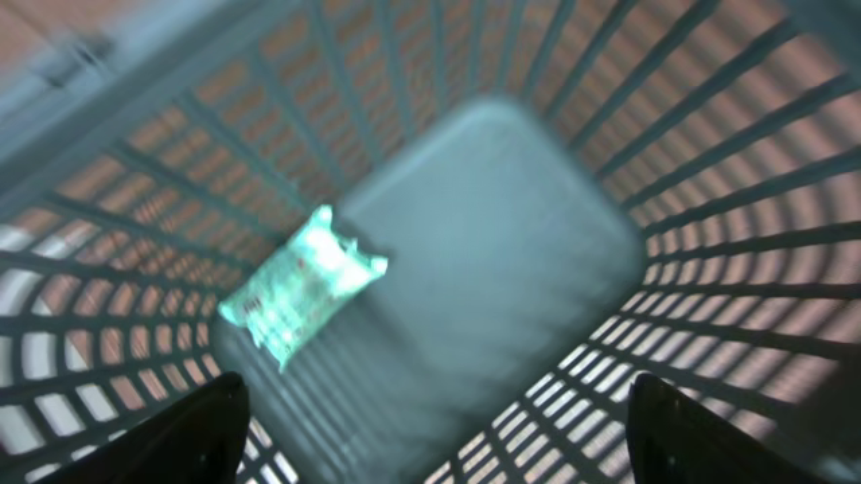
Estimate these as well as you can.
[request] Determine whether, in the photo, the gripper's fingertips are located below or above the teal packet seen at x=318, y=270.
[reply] Below.
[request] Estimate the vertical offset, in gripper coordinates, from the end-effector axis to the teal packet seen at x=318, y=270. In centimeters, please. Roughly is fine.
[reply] 11 centimeters down.
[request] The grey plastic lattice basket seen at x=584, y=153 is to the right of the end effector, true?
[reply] Yes.
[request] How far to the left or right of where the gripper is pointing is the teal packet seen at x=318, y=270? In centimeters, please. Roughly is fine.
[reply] 9 centimeters to the left.
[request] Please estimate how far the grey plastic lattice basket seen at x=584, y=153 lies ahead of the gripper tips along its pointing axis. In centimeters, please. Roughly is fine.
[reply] 31 centimeters.
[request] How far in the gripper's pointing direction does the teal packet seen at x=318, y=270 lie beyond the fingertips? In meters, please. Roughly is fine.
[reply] 0.24 meters.
